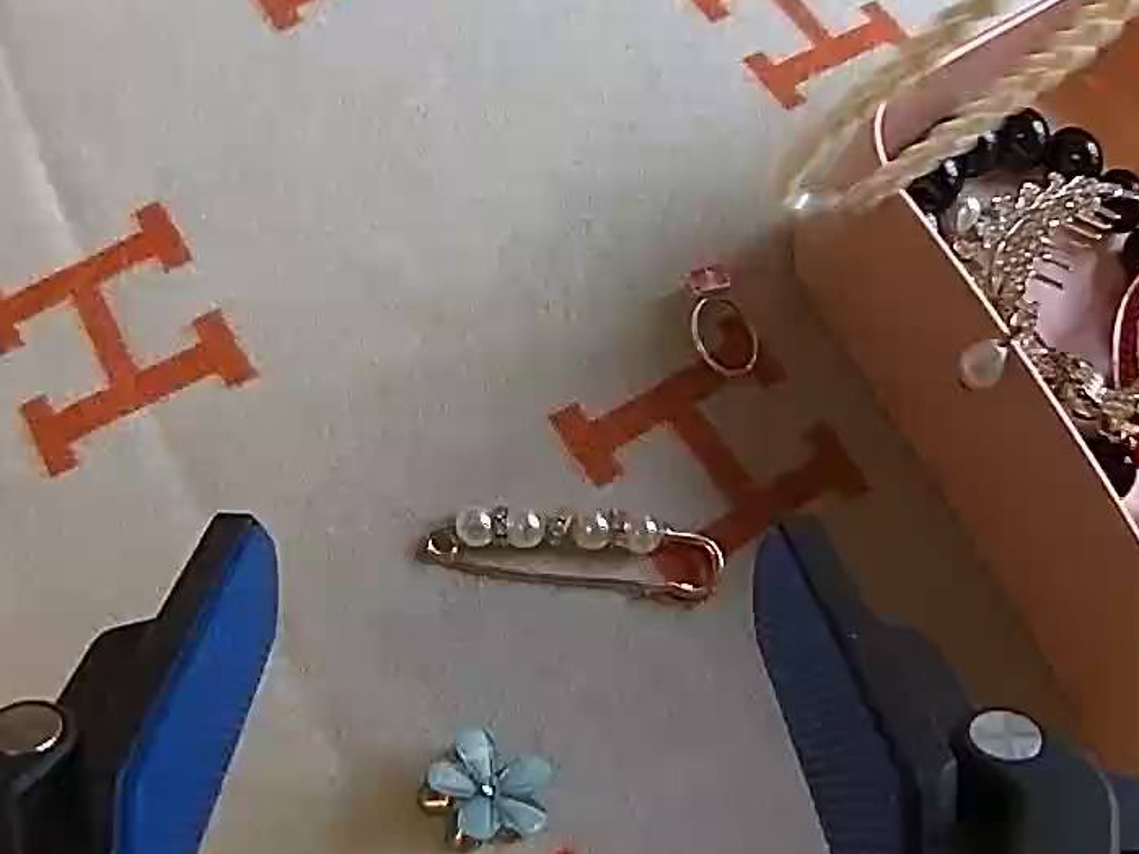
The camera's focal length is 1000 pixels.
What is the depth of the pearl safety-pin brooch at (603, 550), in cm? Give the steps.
Actual size ≈ 5.3 cm
Opposite edges: (434, 527), (722, 567)
Size in pixels = √((722 - 434)² + (567 - 527)²) = 291 px
Distance from the camera = focal length × actual size / size in pixels = 1000 × 5.3 / 291 = 18.2 cm
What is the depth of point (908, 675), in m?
0.081
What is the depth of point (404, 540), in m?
0.176
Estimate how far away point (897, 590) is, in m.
0.178
